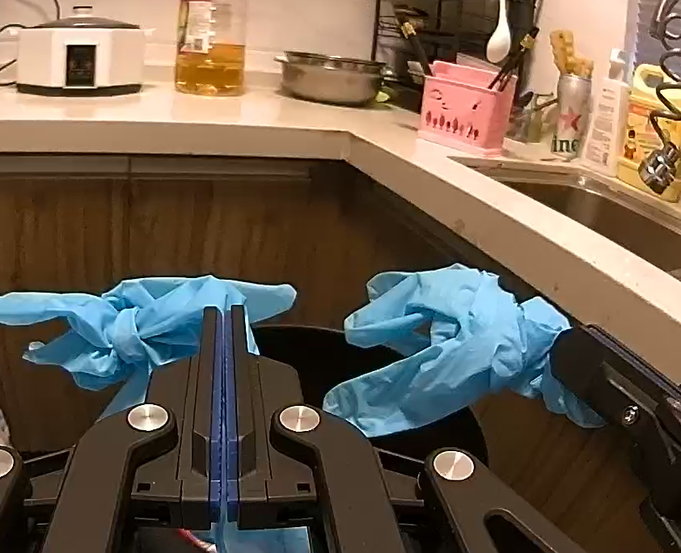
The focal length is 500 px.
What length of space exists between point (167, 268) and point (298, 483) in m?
0.751

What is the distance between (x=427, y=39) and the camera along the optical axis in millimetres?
1164

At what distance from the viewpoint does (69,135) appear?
59.8 centimetres

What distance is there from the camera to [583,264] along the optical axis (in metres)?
0.383

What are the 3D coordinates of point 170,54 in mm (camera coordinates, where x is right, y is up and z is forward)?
(-411, 552, 1084)

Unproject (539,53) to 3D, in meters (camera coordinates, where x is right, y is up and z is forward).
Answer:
(0.520, 0.512, 1.059)

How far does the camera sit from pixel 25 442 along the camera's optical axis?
0.824 meters

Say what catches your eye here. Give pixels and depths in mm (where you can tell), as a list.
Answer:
- crumpled blue glove (140, 327): 143 mm
- black trash bin (393, 348)

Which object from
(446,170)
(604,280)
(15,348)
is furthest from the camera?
(15,348)

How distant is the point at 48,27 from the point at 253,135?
47.5 cm

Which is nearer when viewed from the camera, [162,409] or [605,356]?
[162,409]

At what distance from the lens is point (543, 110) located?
1.029 m

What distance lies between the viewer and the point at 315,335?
389 millimetres

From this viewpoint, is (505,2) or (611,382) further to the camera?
(505,2)

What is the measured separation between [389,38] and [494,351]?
1.335 m

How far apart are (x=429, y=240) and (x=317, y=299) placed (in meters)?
0.348

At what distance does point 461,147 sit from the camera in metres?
0.785

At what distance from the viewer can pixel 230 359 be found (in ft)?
0.345
